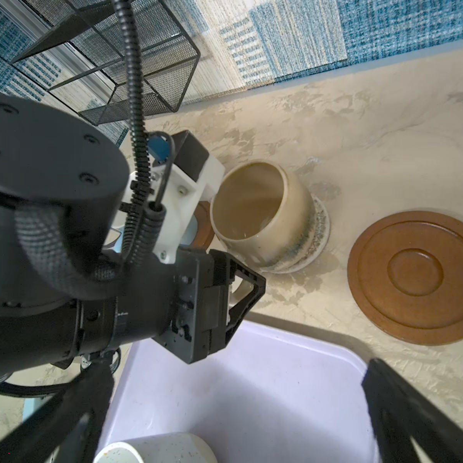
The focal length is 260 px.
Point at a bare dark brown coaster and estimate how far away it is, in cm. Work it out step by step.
Pixel: (425, 277)
Opposite edges: (424, 211), (424, 344)
Size in pixels = 344 - 211 = 133 px
Physical size: about 10.8 cm
Distance = focal length * physical size / size in pixels = 260 * 10.8 / 133 = 21.1 cm
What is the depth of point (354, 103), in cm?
34.9
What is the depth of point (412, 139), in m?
0.28
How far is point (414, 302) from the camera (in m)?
0.22
